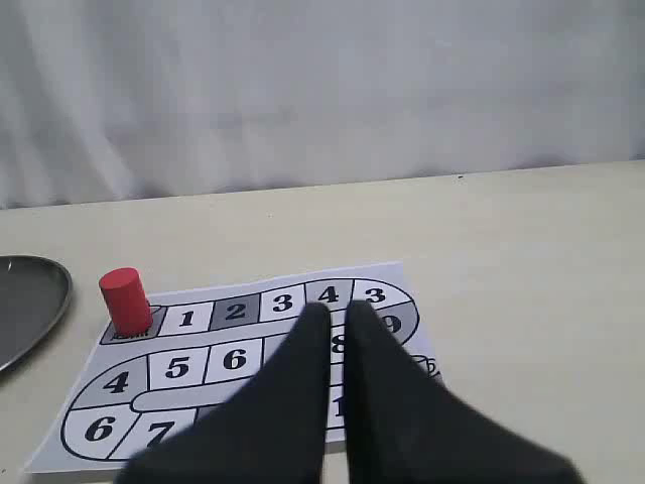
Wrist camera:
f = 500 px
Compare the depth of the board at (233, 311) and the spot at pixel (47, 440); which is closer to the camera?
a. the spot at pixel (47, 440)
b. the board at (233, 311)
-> a
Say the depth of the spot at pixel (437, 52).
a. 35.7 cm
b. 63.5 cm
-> b
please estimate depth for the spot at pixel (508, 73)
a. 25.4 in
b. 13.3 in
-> a
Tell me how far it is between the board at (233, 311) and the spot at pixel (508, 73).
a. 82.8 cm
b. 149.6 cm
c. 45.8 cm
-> c
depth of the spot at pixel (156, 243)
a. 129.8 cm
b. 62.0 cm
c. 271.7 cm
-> b
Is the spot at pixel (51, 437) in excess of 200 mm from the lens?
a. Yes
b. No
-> a
